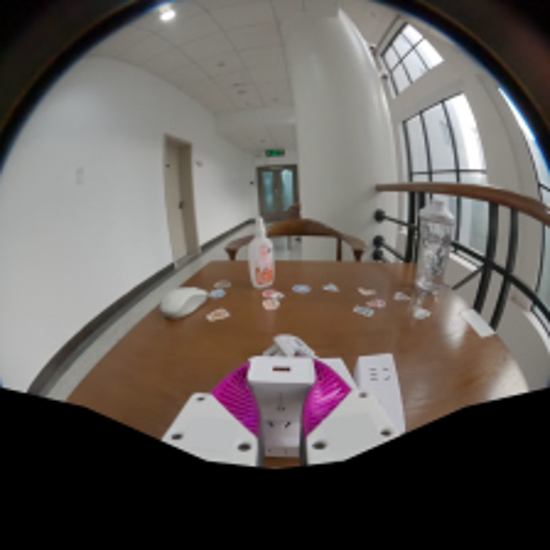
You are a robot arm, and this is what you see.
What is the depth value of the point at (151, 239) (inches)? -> 94.0 in
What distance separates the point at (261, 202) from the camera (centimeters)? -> 699.4 cm
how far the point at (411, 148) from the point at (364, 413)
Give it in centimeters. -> 710.0 cm
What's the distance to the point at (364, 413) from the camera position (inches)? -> 3.0 in
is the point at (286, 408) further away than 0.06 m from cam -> yes
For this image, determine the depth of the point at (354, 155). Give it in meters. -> 1.261 m
